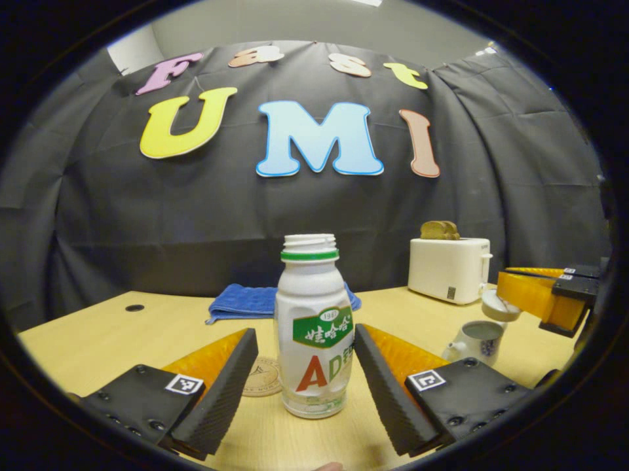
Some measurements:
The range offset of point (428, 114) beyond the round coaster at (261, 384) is 0.454m.
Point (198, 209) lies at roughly 0.504m from the camera.
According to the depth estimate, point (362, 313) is 0.426m from the camera.
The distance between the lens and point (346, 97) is 0.581m.
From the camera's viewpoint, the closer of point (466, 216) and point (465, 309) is point (465, 309).
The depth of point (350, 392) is 0.181m.
